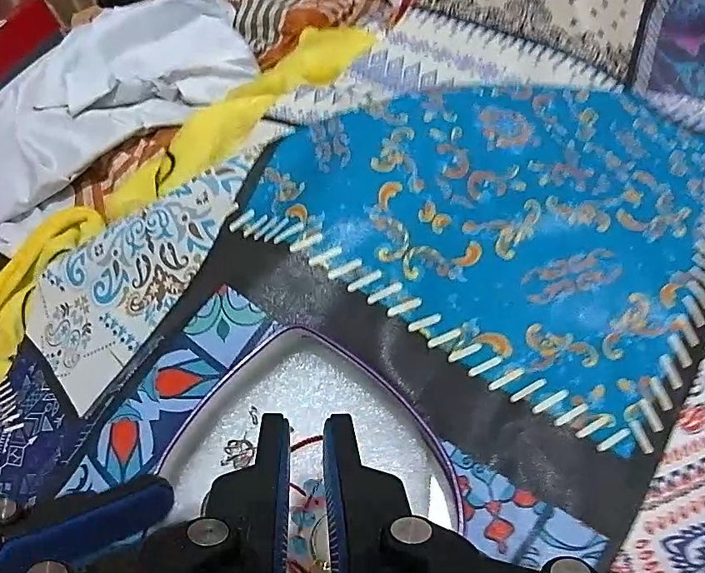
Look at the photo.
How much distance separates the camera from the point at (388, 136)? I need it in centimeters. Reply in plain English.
The camera is separated from the point at (388, 136) by 24.1 cm.
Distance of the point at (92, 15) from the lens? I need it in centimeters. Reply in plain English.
The estimated depth of the point at (92, 15) from the camera is 72.4 cm.
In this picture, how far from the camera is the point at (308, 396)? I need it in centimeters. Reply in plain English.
Relative to the camera, the point at (308, 396) sits at a depth of 17.8 cm.
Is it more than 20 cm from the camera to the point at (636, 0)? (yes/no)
yes
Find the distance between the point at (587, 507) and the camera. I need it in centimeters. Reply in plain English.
The camera is separated from the point at (587, 507) by 16.0 cm.
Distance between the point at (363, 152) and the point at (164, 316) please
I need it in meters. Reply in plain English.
Between the point at (363, 152) and the point at (164, 316), the distance is 0.123 m.
